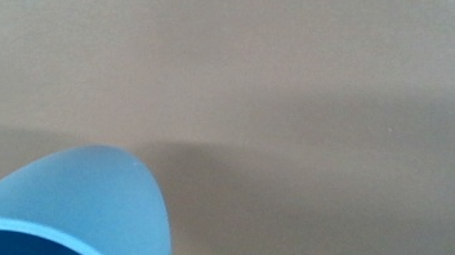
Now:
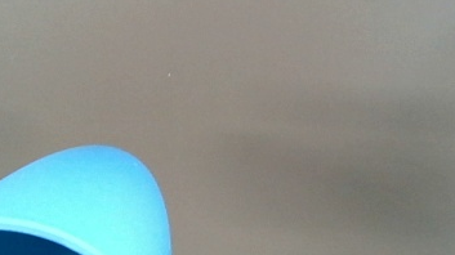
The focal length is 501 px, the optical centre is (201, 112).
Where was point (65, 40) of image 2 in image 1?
out of view
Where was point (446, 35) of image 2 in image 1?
out of view
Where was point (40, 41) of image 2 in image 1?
out of view
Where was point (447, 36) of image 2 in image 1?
out of view
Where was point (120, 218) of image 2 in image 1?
moved
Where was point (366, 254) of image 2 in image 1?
out of view
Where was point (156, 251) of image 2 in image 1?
moved
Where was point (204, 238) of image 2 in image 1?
out of view
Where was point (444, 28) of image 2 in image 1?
out of view
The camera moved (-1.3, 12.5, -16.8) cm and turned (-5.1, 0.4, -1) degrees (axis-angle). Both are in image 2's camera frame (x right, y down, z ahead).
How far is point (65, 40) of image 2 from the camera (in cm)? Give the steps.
Same point in image 1: out of view, so can't triangulate
Estimated depth ~ 47.1 cm
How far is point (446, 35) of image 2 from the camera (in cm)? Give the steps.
Same point in image 1: out of view, so can't triangulate
Estimated depth ~ 46.0 cm
